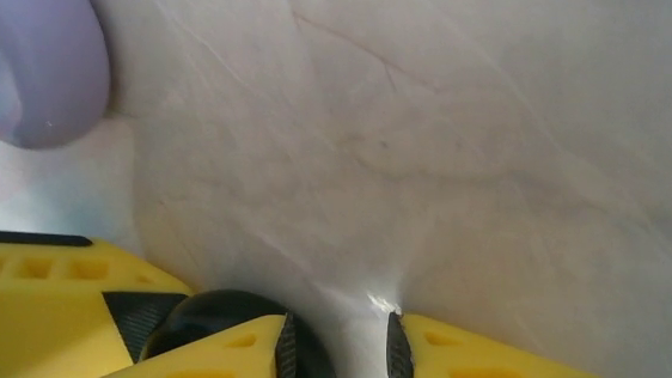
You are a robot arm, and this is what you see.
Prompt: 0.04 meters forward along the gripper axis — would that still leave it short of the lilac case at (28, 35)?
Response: no

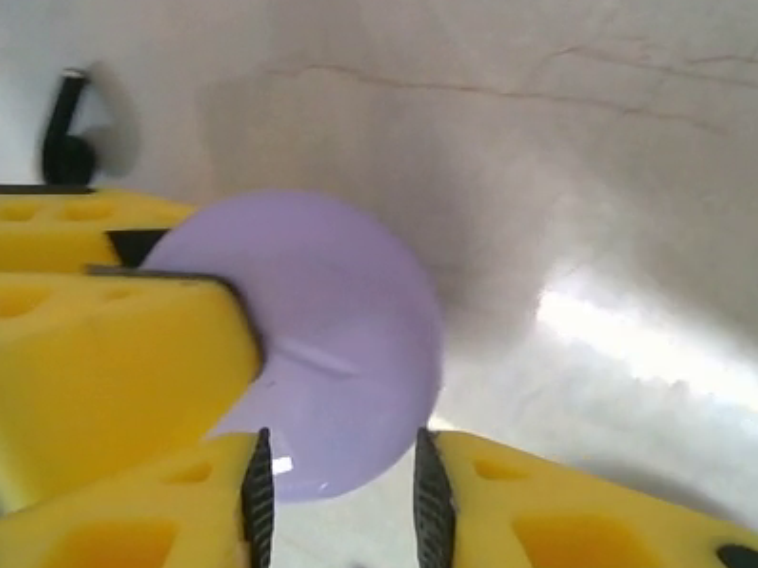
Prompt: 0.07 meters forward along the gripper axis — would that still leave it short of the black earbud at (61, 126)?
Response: yes

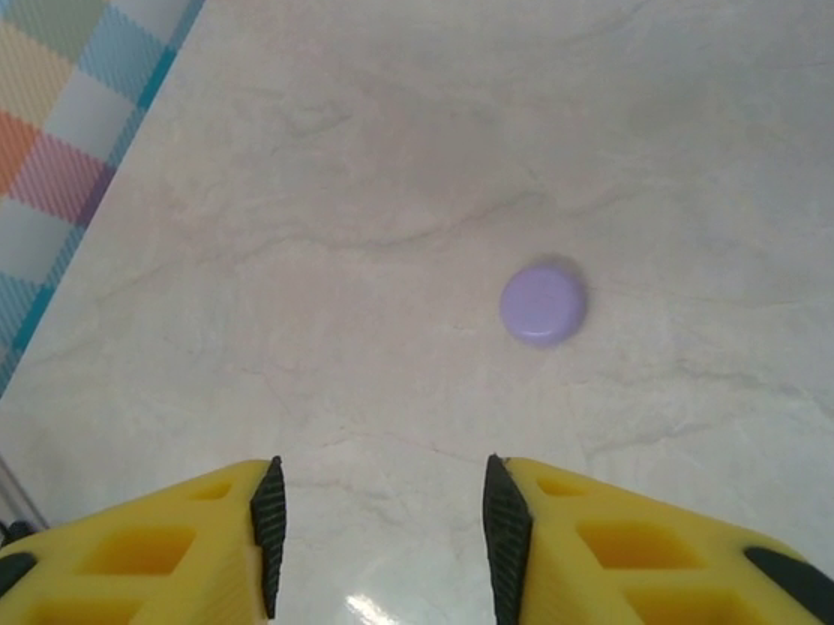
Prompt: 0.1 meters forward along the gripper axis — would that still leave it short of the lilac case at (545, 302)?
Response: yes

